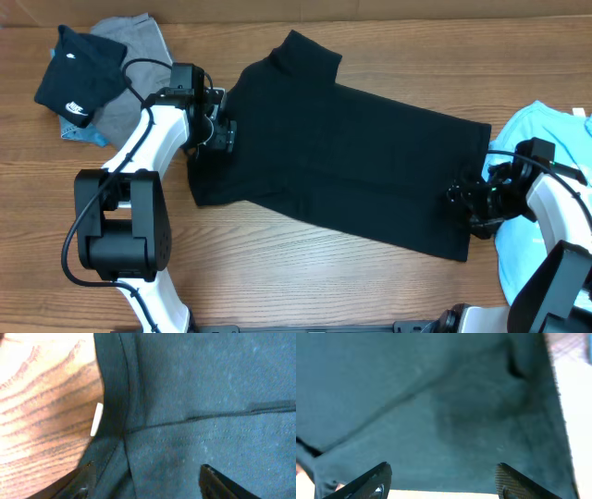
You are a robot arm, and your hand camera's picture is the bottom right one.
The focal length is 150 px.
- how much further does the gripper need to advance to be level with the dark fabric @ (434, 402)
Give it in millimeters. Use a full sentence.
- Measured along the approach axis, the fingertips are short of the dark fabric @ (434, 402) by 55 millimeters.
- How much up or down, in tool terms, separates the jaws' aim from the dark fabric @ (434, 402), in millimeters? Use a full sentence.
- The gripper's vertical error to the dark fabric @ (434, 402), expressed in its own frame, is 26 millimeters up.
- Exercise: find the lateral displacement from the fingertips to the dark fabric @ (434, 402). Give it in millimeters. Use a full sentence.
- The side offset from the fingertips to the dark fabric @ (434, 402) works out to 7 millimeters to the left.
